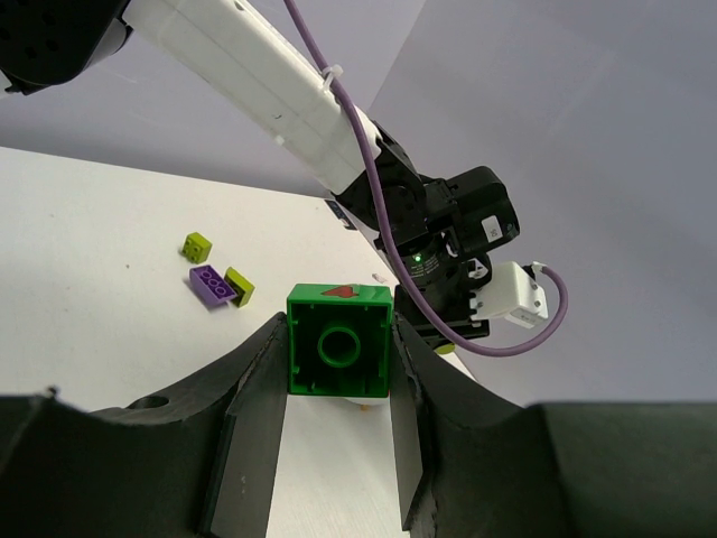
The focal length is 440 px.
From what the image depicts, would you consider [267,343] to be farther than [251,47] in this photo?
No

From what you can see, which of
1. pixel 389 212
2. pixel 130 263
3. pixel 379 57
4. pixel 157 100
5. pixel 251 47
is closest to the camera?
pixel 251 47

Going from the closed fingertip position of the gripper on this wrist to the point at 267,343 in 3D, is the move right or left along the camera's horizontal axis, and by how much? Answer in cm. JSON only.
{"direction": "left", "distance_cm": 1.8}

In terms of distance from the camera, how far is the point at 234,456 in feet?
0.269

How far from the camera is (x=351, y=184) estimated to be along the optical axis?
0.340 metres

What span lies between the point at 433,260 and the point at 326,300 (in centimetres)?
28.3

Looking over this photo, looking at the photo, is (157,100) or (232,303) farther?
(157,100)

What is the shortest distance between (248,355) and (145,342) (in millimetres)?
439

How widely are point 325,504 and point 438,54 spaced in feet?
2.518

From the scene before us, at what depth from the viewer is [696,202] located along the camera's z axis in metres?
0.519

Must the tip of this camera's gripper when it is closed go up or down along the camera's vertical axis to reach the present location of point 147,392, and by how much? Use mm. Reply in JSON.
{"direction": "down", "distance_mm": 102}

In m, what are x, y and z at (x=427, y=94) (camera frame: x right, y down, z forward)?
(0.130, -0.345, 0.834)

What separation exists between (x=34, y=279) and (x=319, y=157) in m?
0.374

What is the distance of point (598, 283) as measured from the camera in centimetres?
60.0

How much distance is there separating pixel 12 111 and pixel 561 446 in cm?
82.6

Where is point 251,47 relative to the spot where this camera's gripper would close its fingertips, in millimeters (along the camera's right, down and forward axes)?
(-62, -162, 128)

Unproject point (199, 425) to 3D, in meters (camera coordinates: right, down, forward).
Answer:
(-0.024, 0.022, 0.065)

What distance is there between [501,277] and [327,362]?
336mm

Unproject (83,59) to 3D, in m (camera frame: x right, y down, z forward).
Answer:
(-0.163, -0.127, 0.256)

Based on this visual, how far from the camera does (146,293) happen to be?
1.771 ft

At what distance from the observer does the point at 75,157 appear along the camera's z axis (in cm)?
70.9

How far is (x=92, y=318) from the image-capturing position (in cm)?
47.6

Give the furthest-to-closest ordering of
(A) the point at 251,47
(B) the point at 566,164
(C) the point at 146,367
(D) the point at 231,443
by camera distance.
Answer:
(B) the point at 566,164 → (C) the point at 146,367 → (A) the point at 251,47 → (D) the point at 231,443

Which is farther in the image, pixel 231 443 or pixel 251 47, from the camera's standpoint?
pixel 251 47

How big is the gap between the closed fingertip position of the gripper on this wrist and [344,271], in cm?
65.2

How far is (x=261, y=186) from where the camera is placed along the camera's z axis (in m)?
0.943

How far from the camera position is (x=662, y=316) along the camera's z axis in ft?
1.779
